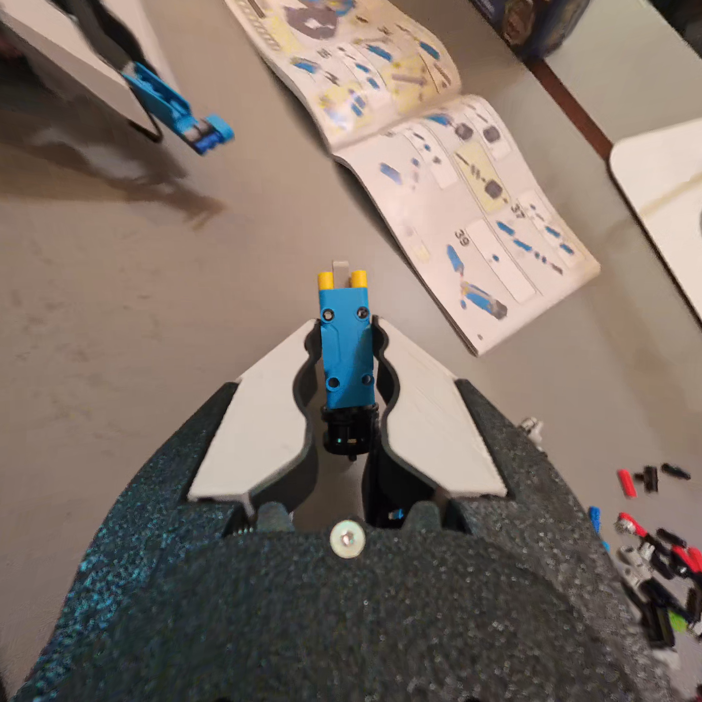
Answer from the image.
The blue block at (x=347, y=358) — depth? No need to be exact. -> 5 inches
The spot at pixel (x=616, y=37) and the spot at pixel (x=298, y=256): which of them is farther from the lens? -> the spot at pixel (x=616, y=37)
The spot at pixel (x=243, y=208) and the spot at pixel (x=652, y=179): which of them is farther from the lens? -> the spot at pixel (x=652, y=179)
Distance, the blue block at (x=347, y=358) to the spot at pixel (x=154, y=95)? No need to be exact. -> 7 inches
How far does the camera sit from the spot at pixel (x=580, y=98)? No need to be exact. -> 10 inches
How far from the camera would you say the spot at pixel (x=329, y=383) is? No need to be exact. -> 5 inches
